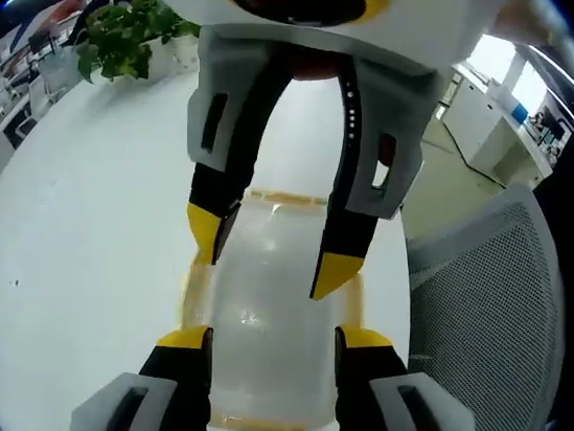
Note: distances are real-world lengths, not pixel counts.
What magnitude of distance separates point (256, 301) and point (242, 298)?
15mm

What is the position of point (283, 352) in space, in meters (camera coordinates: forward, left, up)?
(0.180, 0.003, -0.127)

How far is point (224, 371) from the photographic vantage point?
0.16 m

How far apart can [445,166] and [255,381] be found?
213.0cm

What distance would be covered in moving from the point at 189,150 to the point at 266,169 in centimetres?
20.3

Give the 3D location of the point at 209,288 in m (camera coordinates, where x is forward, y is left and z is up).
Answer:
(0.207, 0.079, -0.073)

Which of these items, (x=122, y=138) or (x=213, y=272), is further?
(x=122, y=138)

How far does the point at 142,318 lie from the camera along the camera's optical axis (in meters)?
0.18

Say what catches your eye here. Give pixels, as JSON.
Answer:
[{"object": "clear plastic food container", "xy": [270, 307]}, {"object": "white table", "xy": [83, 212]}, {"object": "potted plant", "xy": [124, 35]}, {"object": "grey mesh chair", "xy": [480, 316]}]

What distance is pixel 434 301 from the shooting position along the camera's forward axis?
9.31 inches

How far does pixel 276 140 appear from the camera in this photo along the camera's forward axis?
337 millimetres

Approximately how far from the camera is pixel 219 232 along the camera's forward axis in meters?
0.12

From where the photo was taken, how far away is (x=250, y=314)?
0.648ft

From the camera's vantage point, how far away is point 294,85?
1.498 feet

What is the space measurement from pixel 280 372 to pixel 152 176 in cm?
30.1

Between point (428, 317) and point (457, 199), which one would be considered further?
point (457, 199)

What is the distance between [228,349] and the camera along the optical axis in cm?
17.6

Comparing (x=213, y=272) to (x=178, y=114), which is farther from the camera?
(x=178, y=114)
